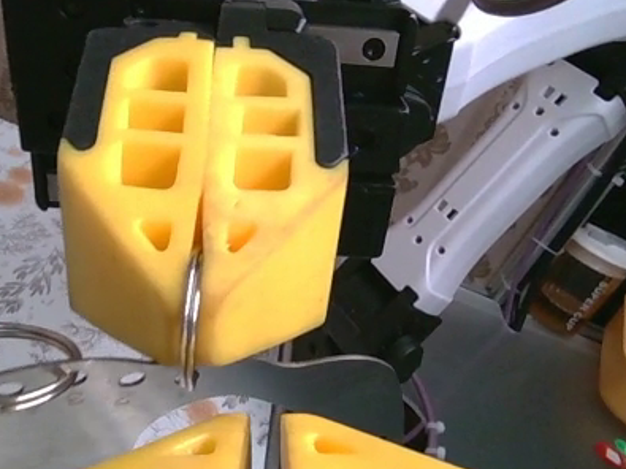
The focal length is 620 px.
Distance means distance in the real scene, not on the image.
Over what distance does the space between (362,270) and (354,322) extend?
0.039 m

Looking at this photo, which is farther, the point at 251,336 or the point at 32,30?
the point at 32,30

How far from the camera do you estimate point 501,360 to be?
2.417 feet

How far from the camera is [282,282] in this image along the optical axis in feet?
0.335

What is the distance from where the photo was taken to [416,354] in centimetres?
46.7

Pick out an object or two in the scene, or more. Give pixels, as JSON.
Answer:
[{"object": "keyring", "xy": [192, 309]}]

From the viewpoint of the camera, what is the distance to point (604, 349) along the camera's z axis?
31.71 inches

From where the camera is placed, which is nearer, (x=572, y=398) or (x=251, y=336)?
(x=251, y=336)

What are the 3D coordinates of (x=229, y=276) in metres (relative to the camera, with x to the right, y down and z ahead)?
(-0.013, 0.006, 0.092)

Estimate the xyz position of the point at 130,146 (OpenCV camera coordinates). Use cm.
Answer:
(-3.2, -1.5, 10.5)

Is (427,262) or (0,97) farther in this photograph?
(0,97)

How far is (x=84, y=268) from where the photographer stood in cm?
10.4

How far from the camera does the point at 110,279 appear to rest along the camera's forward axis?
9.9 cm

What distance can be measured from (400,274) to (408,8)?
31.2cm

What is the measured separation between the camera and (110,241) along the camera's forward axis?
9.5 cm

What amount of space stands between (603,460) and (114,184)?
0.695 metres

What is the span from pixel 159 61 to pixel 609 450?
70.0 centimetres

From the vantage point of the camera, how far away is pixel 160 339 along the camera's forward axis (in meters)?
0.094
